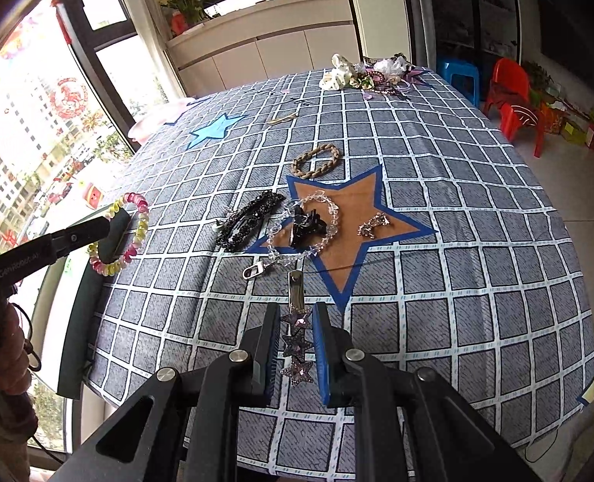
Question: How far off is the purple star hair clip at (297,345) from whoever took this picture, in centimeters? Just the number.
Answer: 10.7

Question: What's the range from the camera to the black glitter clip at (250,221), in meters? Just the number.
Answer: 0.222

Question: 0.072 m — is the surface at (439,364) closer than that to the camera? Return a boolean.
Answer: False

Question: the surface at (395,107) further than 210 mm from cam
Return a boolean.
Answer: True

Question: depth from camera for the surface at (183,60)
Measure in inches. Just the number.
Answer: 41.2

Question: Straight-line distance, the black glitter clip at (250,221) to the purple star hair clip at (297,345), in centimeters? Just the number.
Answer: 14.0

